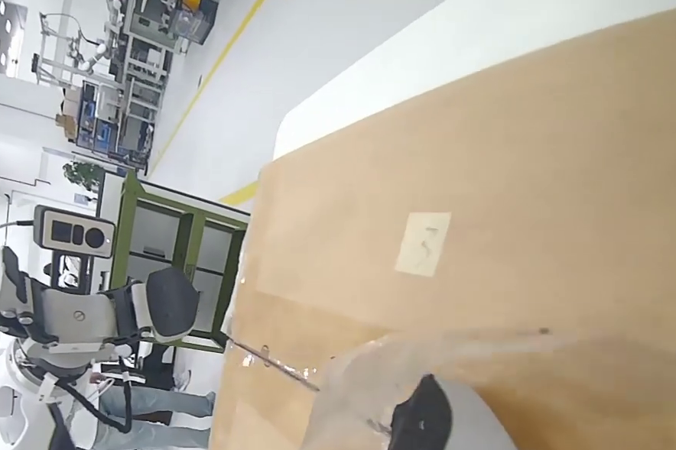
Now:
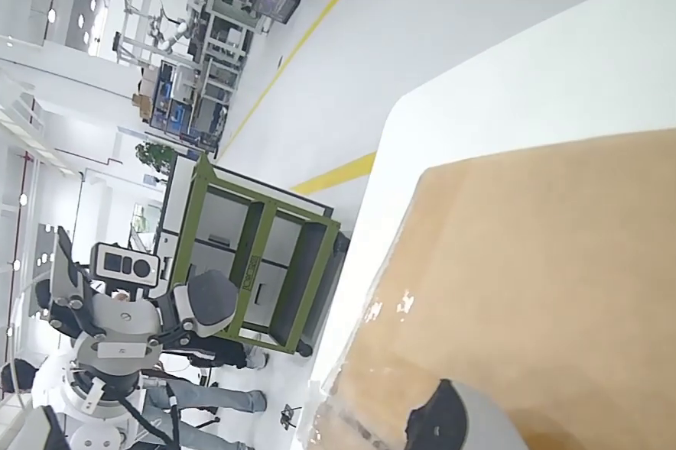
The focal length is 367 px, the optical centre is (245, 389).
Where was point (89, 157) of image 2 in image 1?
[15, 179]
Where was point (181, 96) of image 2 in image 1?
[106, 115]
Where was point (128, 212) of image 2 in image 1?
hidden
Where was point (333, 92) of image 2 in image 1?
[251, 108]
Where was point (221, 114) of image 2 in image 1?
[148, 131]
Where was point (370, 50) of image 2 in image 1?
[281, 69]
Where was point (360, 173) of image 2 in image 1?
hidden
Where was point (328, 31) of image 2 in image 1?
[242, 51]
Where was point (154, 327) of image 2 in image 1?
moved
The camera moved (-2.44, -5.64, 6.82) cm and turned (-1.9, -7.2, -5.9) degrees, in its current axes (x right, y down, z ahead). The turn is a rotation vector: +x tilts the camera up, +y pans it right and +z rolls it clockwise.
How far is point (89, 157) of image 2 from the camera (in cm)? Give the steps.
Match in image 1: (15, 179)
Lens distortion: too large to triangulate
Estimated depth: about 551.3 cm
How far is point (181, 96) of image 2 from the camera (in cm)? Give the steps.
Match in image 1: (106, 115)
Lens distortion: too large to triangulate
Estimated depth: about 448.0 cm
